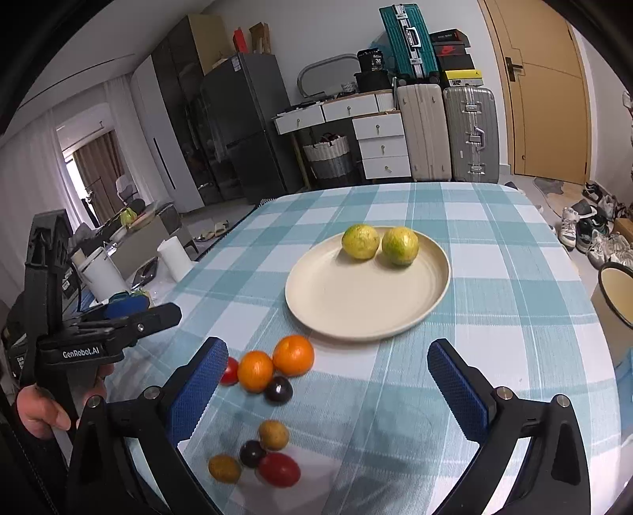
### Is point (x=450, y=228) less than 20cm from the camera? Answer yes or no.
No

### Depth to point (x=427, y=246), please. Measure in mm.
Roughly 311mm

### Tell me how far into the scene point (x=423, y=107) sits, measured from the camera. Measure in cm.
Roughly 125.2cm

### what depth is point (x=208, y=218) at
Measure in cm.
Roughly 249.5cm

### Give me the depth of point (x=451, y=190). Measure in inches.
Roughly 18.9in

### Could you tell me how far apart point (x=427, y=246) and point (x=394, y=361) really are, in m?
Roughly 0.169m

